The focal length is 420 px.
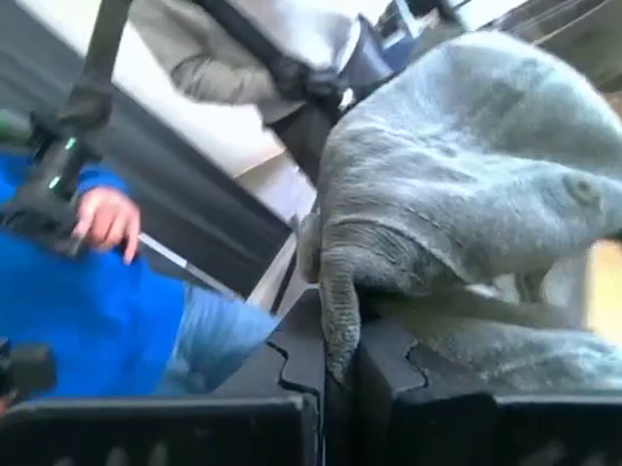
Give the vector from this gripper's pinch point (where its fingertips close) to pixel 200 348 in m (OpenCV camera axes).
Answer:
(-0.193, 0.177, 0.589)

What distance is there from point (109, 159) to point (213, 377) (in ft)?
5.45

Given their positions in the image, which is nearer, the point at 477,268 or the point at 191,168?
the point at 477,268

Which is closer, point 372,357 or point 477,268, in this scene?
point 372,357

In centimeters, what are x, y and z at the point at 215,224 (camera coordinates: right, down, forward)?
(-54.3, -4.7, 236.8)

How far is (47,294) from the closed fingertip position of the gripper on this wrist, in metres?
0.62

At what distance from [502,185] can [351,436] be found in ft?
0.21

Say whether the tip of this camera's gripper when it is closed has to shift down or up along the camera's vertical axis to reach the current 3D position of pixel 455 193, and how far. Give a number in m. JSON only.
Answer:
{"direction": "up", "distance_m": 0.028}

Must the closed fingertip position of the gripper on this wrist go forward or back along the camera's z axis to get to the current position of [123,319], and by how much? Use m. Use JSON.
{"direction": "forward", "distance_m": 0.534}

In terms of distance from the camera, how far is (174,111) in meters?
2.20

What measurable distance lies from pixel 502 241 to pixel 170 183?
2260 millimetres

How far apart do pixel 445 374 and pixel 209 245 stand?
7.795 feet

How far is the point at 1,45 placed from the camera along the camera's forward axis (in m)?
1.68

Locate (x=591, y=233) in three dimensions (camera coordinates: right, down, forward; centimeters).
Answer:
(6.6, 0.0, 10.1)

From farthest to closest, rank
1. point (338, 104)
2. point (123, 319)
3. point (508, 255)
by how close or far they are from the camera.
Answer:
point (338, 104) → point (123, 319) → point (508, 255)

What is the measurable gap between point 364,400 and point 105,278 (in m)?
0.65

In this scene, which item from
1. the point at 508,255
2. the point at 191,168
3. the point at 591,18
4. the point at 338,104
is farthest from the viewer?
the point at 191,168

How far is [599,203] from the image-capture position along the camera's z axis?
100 mm

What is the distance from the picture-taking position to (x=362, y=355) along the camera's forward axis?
0.07 metres

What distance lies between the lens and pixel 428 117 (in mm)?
112

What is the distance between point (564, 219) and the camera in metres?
0.10

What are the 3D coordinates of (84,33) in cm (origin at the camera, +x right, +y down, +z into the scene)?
(-103.9, -91.9, 187.0)

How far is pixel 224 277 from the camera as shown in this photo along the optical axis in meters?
2.44

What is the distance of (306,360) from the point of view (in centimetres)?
6.7

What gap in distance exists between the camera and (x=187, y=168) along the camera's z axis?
2.24 meters

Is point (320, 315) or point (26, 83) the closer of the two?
point (320, 315)

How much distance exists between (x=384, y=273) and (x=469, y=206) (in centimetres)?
2.4
